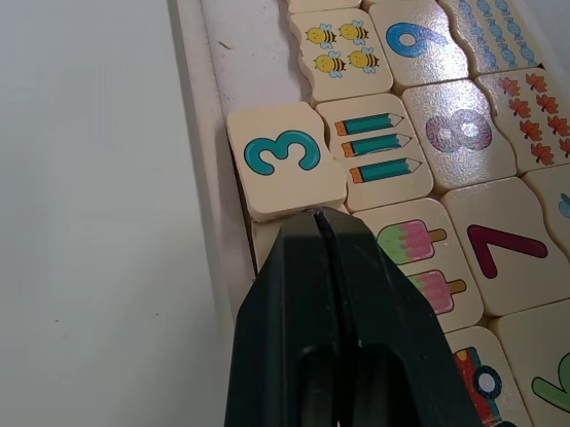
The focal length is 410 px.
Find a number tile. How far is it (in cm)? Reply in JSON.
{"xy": [522, 272], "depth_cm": 10.9}
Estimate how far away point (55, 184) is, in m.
0.116
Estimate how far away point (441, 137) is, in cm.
12.4
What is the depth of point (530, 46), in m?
0.143
